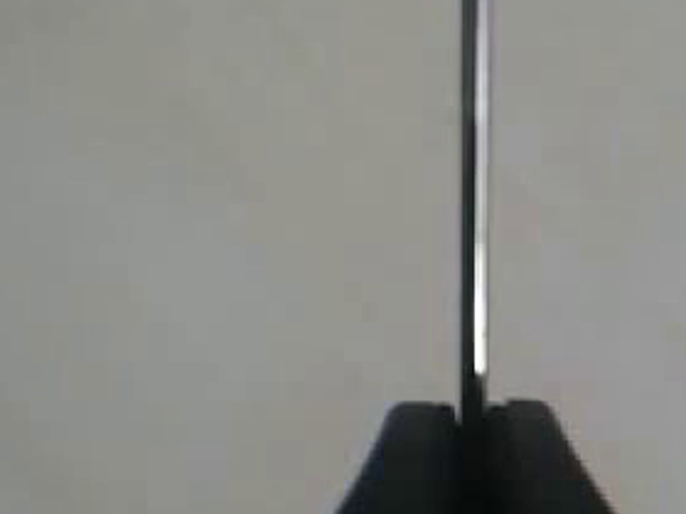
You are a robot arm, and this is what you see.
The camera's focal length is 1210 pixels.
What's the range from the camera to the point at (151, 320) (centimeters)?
30.0
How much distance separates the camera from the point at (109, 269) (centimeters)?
29.8
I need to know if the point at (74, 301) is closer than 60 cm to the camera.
yes
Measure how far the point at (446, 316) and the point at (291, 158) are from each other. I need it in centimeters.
5.5
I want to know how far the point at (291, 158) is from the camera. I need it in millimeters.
298
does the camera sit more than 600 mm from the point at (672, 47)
no
